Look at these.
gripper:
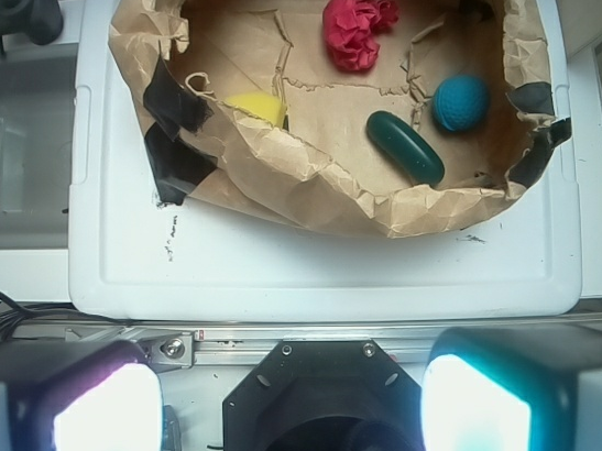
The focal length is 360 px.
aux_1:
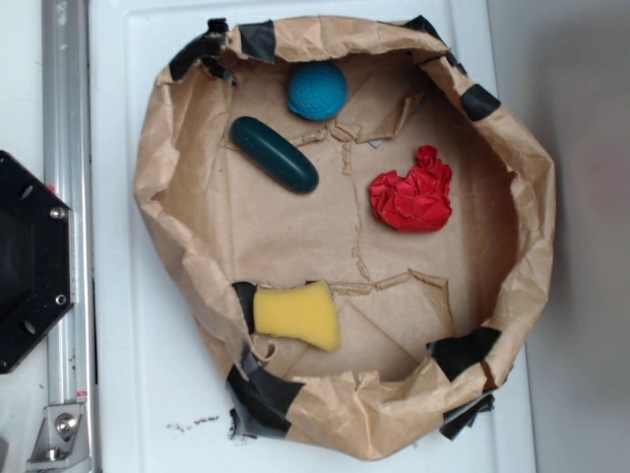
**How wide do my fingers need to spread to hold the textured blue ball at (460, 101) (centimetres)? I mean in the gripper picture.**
~3.9 cm

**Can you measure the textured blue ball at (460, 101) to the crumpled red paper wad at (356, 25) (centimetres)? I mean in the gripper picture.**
~9.3 cm

